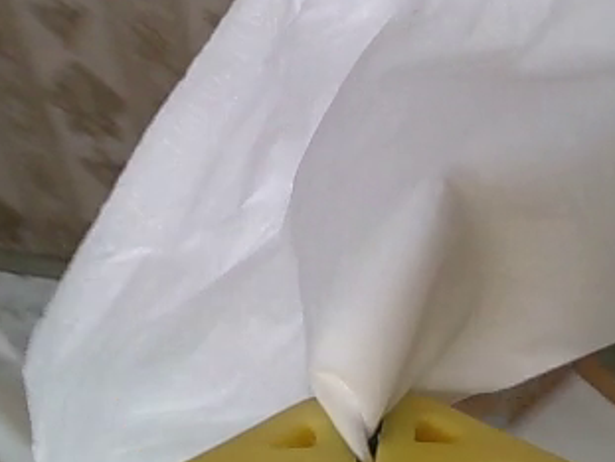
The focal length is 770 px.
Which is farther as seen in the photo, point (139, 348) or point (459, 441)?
point (139, 348)

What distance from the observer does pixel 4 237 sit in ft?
2.455

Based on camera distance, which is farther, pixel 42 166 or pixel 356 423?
pixel 42 166

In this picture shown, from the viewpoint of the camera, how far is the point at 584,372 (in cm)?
49.2

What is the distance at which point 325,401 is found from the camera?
8.4 centimetres

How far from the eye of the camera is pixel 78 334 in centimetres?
19.1

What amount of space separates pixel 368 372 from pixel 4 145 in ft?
2.109

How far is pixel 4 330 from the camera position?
65.0cm

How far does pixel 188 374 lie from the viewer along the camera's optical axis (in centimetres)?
15.1

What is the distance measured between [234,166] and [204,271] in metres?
0.025

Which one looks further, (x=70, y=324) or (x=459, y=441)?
(x=70, y=324)

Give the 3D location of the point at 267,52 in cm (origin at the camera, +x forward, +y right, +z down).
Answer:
(18.2, -0.9, -4.3)

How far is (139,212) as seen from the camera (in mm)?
197

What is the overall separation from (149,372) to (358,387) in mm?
87

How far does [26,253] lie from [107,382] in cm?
60.6

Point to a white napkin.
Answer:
[586,66]

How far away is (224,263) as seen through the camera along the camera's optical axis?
163mm

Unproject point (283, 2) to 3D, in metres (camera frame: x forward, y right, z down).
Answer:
(0.182, -0.006, -0.055)
